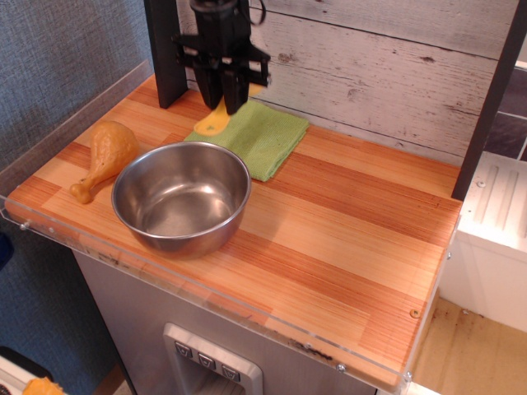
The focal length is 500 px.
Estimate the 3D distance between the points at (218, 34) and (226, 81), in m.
0.046
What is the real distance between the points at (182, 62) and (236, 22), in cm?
7.5
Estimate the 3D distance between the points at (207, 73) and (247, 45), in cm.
4.6
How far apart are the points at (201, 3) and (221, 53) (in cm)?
4.7
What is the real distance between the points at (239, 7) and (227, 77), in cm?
6.1
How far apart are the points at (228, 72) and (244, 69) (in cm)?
1.6
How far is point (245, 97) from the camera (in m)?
0.500
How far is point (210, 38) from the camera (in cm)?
44.4
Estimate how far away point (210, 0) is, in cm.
41.9
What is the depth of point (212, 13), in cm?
41.8
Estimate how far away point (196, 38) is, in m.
0.476
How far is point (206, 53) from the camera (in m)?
0.457
